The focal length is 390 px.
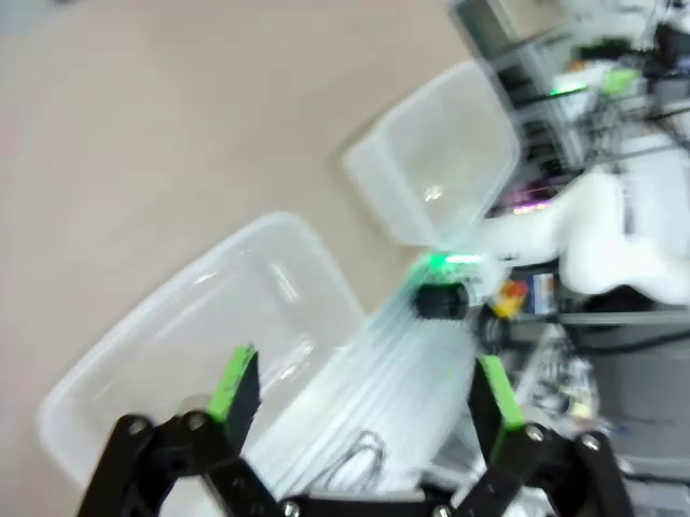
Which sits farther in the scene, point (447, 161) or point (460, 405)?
point (460, 405)

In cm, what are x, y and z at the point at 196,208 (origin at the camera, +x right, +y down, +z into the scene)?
(-17.2, -6.5, 42.9)

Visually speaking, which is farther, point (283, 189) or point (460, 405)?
point (460, 405)

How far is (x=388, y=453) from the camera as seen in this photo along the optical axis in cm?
76.6

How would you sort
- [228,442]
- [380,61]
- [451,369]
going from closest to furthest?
[228,442]
[380,61]
[451,369]

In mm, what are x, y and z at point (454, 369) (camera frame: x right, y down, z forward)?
(268, 259, 909)

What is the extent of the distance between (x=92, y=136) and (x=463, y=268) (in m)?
0.749

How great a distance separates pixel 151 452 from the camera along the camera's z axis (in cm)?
8.5

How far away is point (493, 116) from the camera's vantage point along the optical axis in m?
0.659

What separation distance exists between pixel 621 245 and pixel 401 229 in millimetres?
456

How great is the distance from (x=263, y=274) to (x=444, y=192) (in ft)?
1.248

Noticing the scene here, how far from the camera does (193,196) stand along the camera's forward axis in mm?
428

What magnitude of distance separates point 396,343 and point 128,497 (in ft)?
2.482

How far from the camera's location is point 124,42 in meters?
0.372

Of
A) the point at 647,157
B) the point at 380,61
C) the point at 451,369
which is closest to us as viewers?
the point at 380,61

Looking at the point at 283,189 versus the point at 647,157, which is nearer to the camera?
the point at 283,189

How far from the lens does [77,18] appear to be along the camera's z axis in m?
0.331

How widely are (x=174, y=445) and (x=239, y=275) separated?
382 millimetres

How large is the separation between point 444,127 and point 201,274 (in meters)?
0.524

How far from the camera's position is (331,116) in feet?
1.794

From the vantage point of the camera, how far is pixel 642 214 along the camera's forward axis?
1.544 meters

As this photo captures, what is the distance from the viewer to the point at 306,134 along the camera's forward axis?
0.522 meters

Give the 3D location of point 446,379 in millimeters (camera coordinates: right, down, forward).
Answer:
(244, 277, 890)
